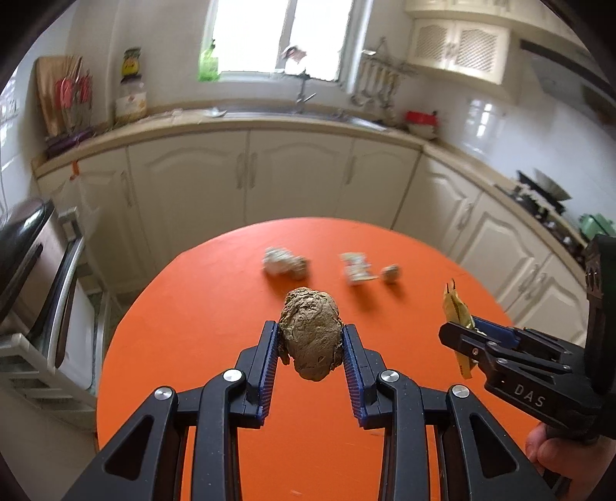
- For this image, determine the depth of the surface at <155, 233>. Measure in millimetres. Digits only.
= 836
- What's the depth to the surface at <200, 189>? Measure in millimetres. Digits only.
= 817
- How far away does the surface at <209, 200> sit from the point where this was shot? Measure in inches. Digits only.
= 34
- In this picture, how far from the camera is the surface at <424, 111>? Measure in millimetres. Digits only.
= 1444
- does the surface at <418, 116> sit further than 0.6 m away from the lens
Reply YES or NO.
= YES
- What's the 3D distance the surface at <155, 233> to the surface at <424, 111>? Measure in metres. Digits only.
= 1.92
